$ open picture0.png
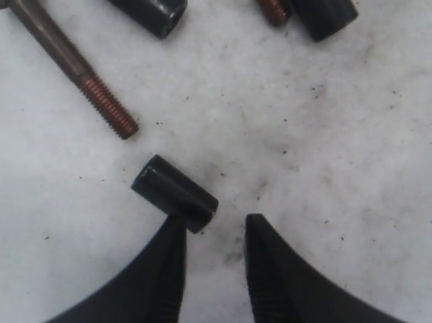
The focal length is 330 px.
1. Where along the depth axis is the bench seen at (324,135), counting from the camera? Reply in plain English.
Depth: 142 mm.
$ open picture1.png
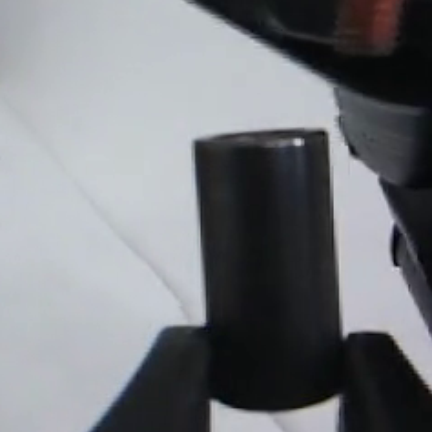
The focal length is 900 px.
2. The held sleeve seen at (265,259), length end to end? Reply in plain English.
34 mm or so.
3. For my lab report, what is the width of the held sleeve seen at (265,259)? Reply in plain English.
It measures about 17 mm.
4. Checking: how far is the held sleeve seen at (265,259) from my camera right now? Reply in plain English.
Approximately 110 mm.
